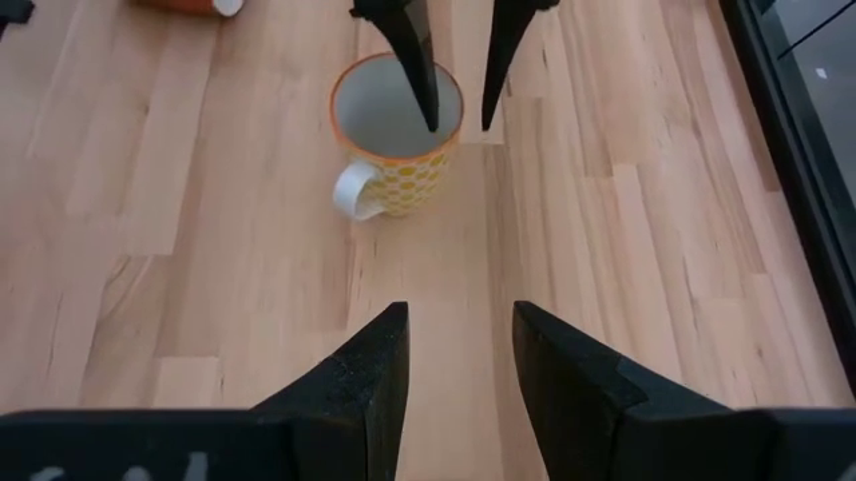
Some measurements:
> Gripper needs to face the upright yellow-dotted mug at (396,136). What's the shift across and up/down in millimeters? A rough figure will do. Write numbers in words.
left: thirty-two millimetres; up: nineteen millimetres
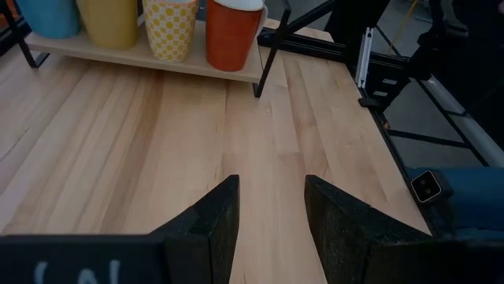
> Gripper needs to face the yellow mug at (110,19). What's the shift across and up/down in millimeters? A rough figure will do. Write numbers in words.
left: two hundred forty-two millimetres; up: one hundred six millimetres
